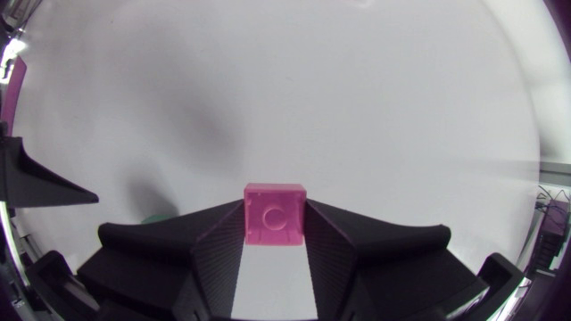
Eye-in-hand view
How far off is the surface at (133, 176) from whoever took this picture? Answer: 14.2 cm
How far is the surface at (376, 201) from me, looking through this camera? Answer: 15.1 cm
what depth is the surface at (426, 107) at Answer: 15.3 cm
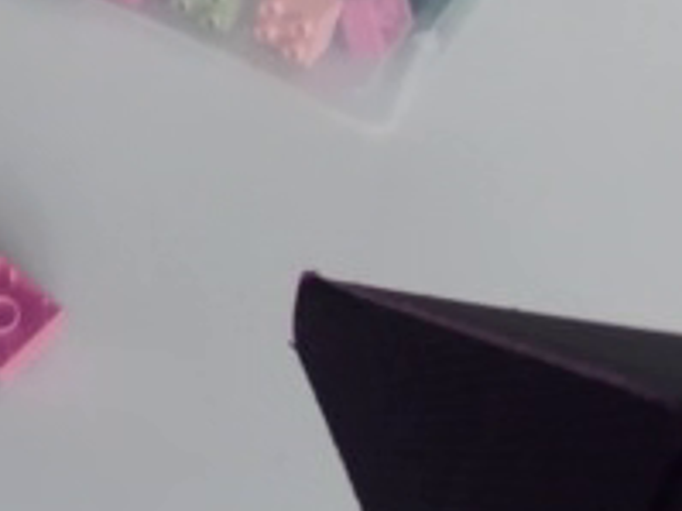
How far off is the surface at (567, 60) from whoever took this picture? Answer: 40.8 cm
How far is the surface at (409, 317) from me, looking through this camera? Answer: 9.4 cm
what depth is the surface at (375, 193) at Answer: 33.2 cm
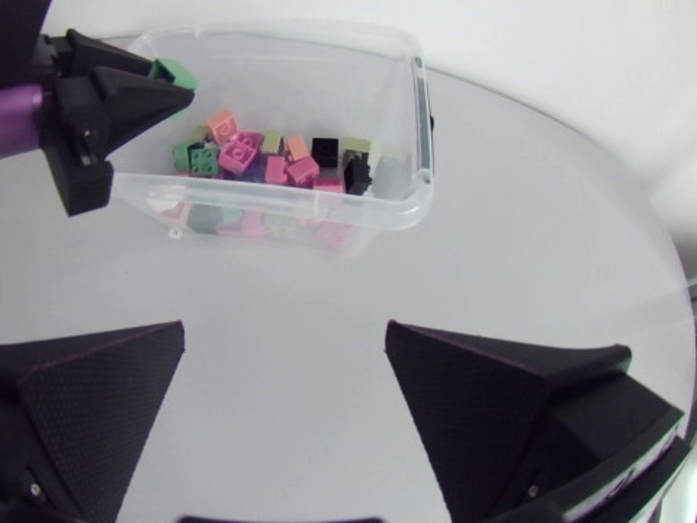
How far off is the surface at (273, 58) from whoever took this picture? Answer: 27.4 cm
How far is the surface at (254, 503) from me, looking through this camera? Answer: 28.1 cm
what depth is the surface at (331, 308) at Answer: 34.9 cm
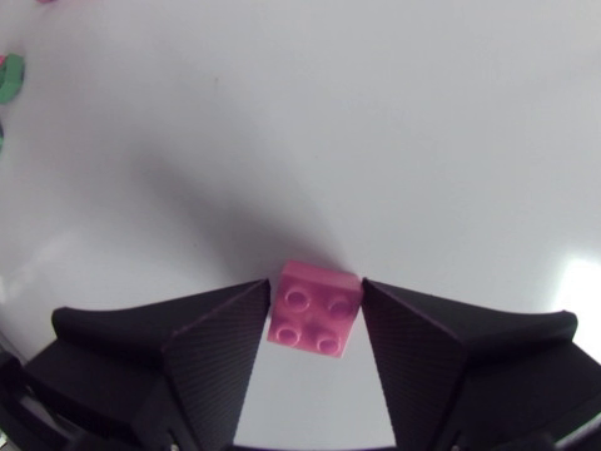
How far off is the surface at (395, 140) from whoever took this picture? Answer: 11.1 cm
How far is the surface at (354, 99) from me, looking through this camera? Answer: 11.0 cm
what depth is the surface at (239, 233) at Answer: 12.3 cm
